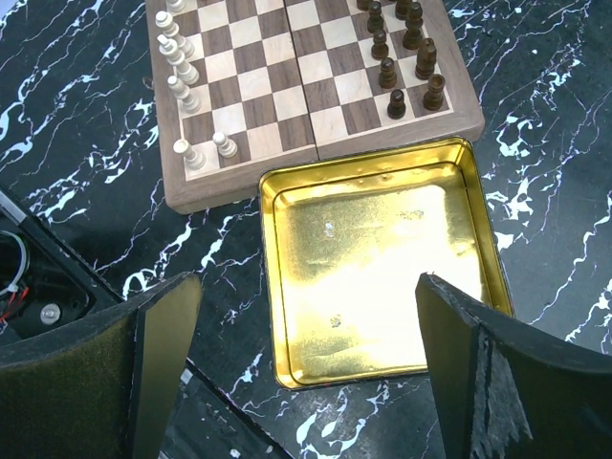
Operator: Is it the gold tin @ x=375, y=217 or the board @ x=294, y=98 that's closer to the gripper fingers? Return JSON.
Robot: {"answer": "gold tin"}
